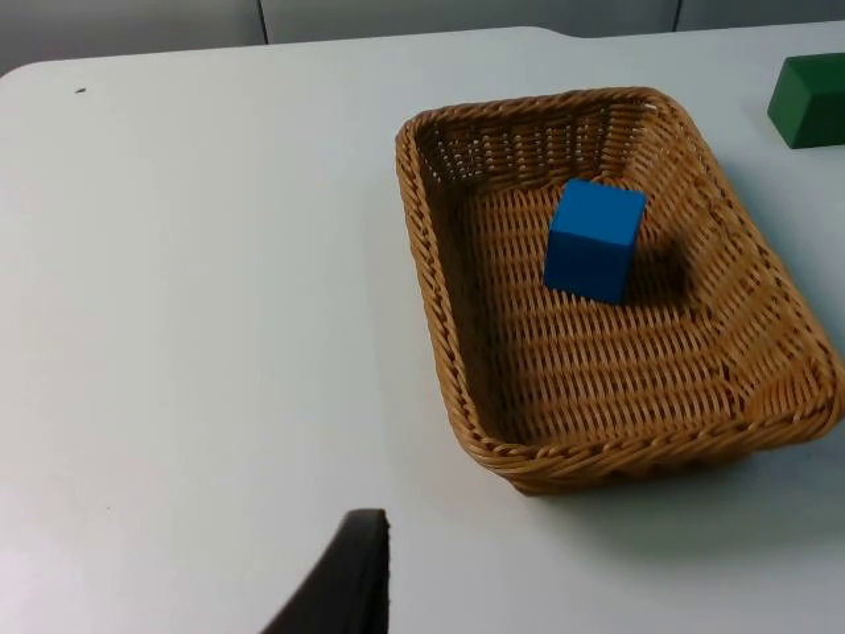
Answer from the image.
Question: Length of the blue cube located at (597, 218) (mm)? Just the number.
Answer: 69

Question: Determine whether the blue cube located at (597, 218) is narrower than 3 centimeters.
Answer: no

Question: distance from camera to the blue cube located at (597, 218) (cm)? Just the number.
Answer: 48.4

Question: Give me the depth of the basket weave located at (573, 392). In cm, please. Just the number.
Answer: 46.5

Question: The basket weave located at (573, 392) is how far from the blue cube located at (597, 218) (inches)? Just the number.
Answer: 4.2

